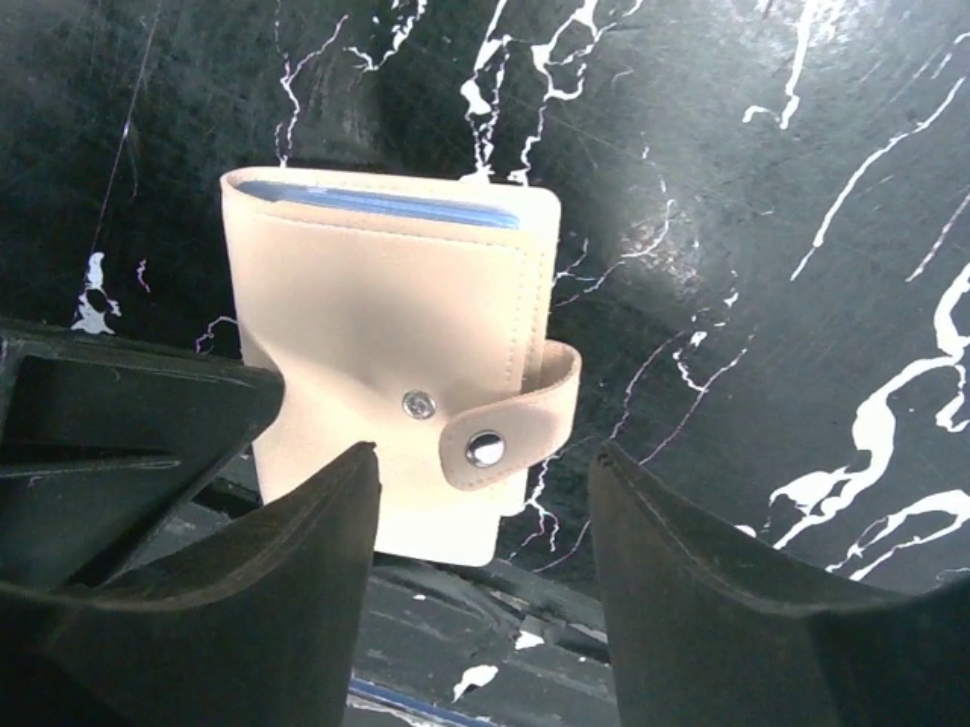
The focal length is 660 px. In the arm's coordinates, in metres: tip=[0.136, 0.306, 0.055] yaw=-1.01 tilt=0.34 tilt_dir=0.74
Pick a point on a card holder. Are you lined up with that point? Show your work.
Card holder: pixel (393, 299)
Spot straight below the gripper: (485, 422)
Gap right in the image ≈ -0.023 m
Gap up in the image ≈ 0.027 m
Image right, in the arm's axes = (cos(yaw), sin(yaw)) = (cos(-1.01), sin(-1.01)) = (0.532, -0.847)
Image up, in the arm's axes = (-sin(yaw), cos(yaw)) = (0.847, 0.532)
Move = gap right · image right + gap up · image up = -0.023 · (0.532, -0.847) + 0.027 · (0.847, 0.532) = (0.011, 0.034) m
Goal = tip + move = (0.136, 0.306) + (0.011, 0.034) = (0.147, 0.340) m
Distance to move = √(0.011² + 0.034²) = 0.036 m
Lined up (within 0.02 m)? 0.036 ≥ 0.02, so no
